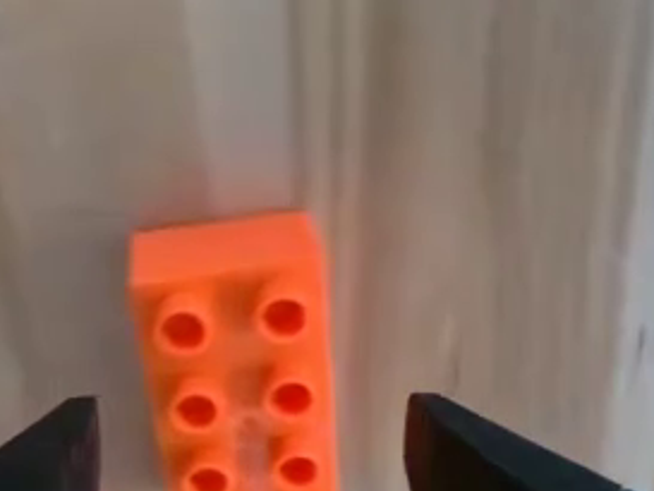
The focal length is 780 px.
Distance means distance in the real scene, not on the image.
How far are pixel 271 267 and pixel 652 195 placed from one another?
7.7 cm

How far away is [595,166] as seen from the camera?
152 mm

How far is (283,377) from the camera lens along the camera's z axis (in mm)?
129

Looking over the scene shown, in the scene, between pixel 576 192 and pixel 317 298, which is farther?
pixel 576 192

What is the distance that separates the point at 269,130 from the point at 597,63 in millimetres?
57

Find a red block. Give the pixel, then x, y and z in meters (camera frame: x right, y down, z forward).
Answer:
(231, 350), at (-0.016, 0.018, 0.129)

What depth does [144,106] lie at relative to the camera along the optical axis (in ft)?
0.423

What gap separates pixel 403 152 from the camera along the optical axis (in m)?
0.143

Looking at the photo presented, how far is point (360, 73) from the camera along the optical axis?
0.135 metres

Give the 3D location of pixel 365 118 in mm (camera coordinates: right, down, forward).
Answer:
(6, -22, 139)

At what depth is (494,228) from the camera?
0.503 feet

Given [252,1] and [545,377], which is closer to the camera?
[252,1]

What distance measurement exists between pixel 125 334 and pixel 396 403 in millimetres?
59

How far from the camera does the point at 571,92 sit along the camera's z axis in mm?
145

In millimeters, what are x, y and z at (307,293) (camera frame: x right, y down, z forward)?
(-4, 8, 126)

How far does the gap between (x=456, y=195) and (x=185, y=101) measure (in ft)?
0.172

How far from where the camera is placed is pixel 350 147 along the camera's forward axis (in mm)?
140

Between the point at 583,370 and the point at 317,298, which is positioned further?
the point at 583,370
